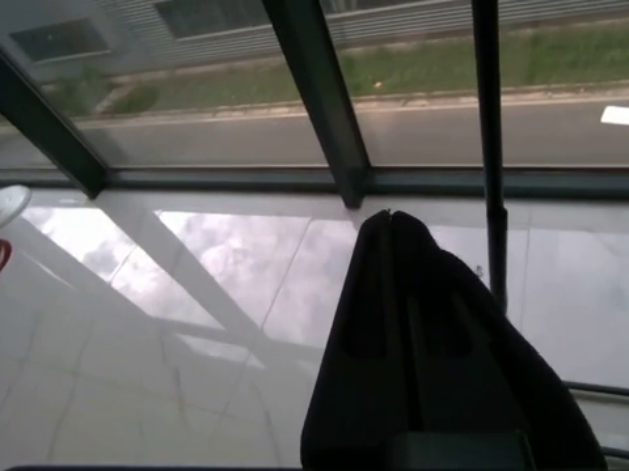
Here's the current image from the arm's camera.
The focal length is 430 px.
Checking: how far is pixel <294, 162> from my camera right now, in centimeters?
Its depth is about 170.8 centimeters.

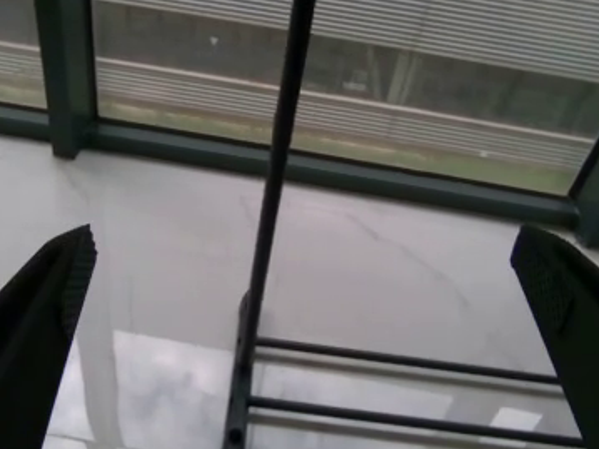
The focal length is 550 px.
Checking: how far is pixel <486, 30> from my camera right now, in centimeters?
Its depth is about 139.4 centimeters.

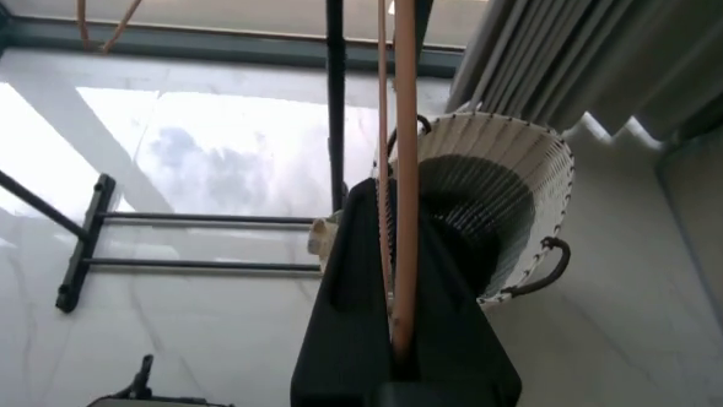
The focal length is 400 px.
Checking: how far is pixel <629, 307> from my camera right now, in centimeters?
Its depth is about 110.8 centimeters.

